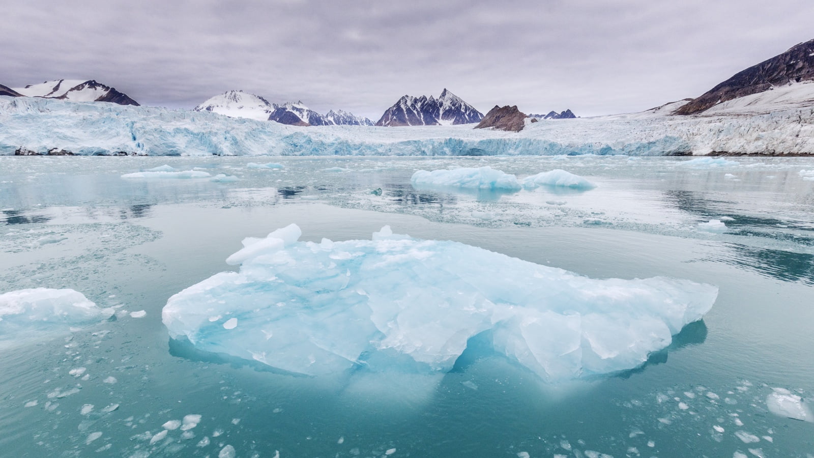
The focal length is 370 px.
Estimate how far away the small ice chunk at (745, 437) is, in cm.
188.9
